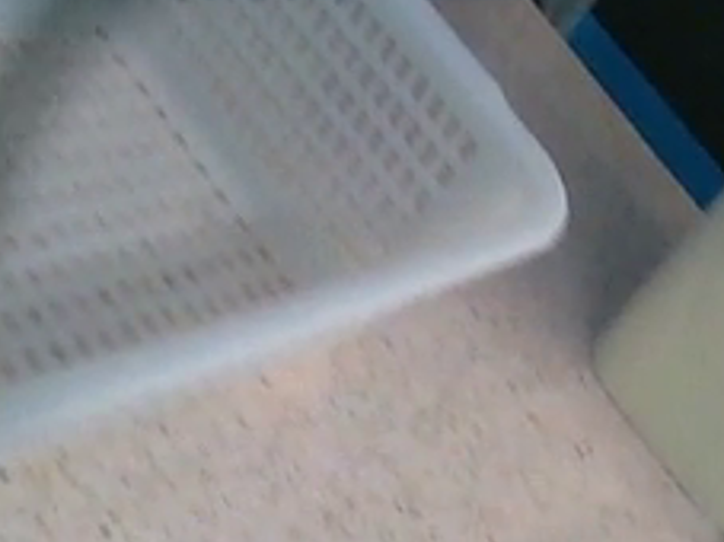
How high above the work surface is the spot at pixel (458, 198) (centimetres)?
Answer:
~8.6 centimeters
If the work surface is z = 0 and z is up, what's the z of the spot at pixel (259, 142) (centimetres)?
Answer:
~2.9 centimeters
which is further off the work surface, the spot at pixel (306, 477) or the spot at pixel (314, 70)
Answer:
The spot at pixel (314, 70)
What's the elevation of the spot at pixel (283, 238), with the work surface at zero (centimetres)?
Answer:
~1.6 centimeters
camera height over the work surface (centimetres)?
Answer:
~34.4 centimeters
